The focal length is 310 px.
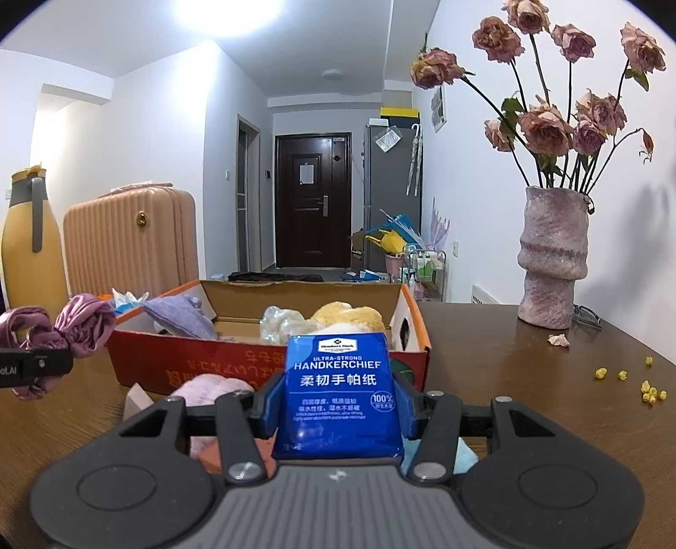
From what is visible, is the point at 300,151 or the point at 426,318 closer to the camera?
the point at 426,318

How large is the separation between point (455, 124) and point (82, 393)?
2003 mm

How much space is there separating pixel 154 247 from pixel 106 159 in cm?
317.4

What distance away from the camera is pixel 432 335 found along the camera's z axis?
0.44 metres

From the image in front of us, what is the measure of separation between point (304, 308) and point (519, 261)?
377 mm

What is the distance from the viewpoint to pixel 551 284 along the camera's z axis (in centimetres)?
43.3

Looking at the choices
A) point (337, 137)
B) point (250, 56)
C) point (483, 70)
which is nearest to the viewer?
point (483, 70)

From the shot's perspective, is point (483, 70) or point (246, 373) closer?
point (246, 373)

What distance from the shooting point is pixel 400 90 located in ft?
9.71

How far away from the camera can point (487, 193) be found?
3.960ft

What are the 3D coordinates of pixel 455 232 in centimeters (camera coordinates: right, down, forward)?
(69.0, -43.2, 174.7)

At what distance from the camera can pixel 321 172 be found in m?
4.34

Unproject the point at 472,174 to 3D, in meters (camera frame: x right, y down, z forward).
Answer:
(0.668, -0.653, 1.383)

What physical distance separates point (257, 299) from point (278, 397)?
1.197 feet

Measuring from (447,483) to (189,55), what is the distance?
3.45 metres

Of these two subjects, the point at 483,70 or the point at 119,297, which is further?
the point at 483,70

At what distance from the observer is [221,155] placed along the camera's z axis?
107.08 inches

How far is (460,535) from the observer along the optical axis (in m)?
0.04

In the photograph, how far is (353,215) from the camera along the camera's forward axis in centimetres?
448.7

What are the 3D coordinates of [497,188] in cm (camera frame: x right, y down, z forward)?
(64.0, -47.0, 109.4)

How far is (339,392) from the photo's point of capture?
121 mm

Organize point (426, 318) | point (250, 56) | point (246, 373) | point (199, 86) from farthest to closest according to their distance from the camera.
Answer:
1. point (250, 56)
2. point (199, 86)
3. point (426, 318)
4. point (246, 373)

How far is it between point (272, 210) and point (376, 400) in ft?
15.33
